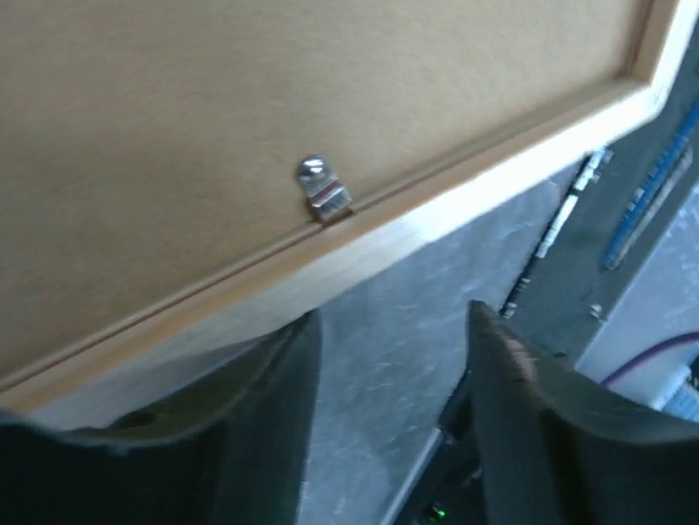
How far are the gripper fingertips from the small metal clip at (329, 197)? Approx. 1.7 in.
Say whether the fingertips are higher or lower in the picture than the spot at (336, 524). Higher.
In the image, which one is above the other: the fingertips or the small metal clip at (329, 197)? The small metal clip at (329, 197).
